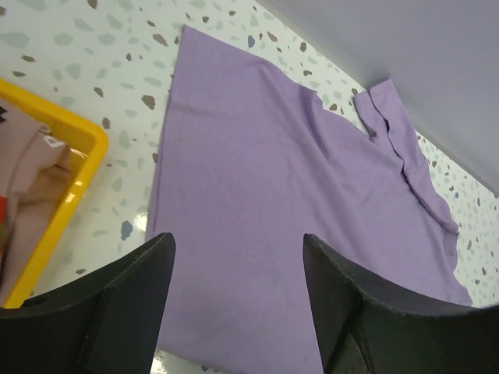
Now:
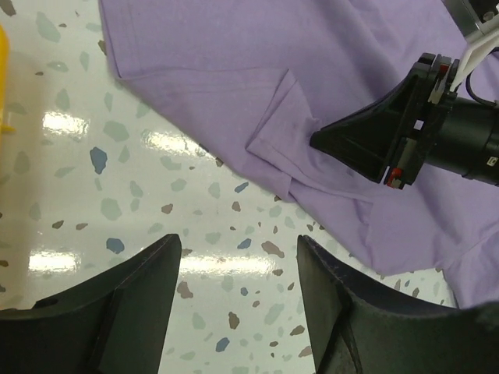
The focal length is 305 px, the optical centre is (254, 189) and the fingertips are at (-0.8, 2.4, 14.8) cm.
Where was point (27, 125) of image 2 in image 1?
[89, 195]
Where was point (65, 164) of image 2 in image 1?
[102, 228]
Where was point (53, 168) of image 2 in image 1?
[93, 229]
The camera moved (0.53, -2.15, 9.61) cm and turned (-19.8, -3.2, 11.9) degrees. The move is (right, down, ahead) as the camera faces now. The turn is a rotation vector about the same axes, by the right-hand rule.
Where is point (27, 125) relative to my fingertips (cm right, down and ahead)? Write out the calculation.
In image 1: (89, 195)
Lens distortion: small
Without the rotation = (89, 195) rotated by (19.8, 3.2, -11.9) degrees = (99, 122)
Disparity in x = 99 - 27 = 72 px
Pixels from centre = 99 - 254 = -155 px
Depth = (focal length × move right - pixels from centre × move ahead) / disparity = (305 × 0.53 - (-155) × 9.61) / 72 = (161.65 - (-1489.55)) / 72 = 1651.2 / 72 = 22.9 cm
Right of the camera ≈ -17.3 cm
Down from the camera ≈ -4.9 cm
From the fingertips = (right, down, depth) - fingertips = (-17.3, -4.9, 22.9) - (-0.8, 2.4, 14.8) = (-16.5, -7.3, 8.1) cm
Between the fingers? no
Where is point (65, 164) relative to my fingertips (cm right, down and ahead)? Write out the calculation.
In image 1: (102, 228)
Lens distortion: small
Without the rotation = (102, 228) rotated by (19.8, 3.2, -11.9) degrees = (123, 151)
Disparity in x = 123 - 65 = 58 px
Pixels from centre = 123 - 254 = -131 px
Depth = (focal length × move right - pixels from centre × move ahead) / disparity = (305 × 0.53 - (-131) × 9.61) / 58 = (161.65 - (-1258.91)) / 58 = 1420.56 / 58 = 24.5 cm
Right of the camera ≈ -15.4 cm
Down from the camera ≈ -2.0 cm
From the fingertips = (right, down, depth) - fingertips = (-15.4, -2.0, 24.5) - (-0.8, 2.4, 14.8) = (-14.6, -4.4, 9.7) cm
Between the fingers? no
